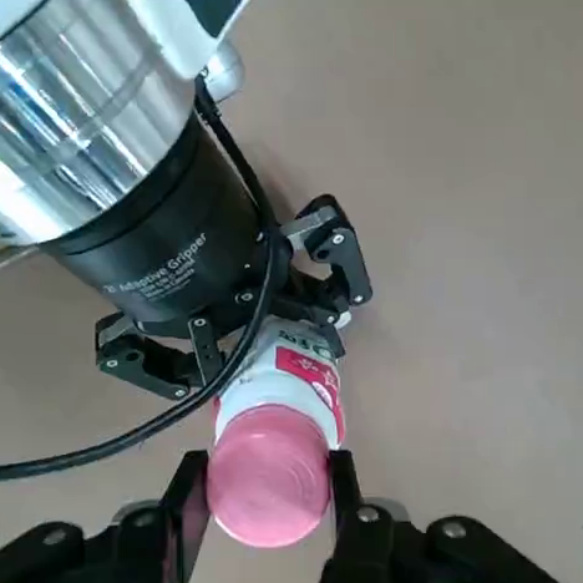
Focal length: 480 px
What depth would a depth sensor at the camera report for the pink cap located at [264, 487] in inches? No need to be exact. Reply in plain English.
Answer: From the look of it, the pink cap located at [264, 487] is 6 inches from the camera.
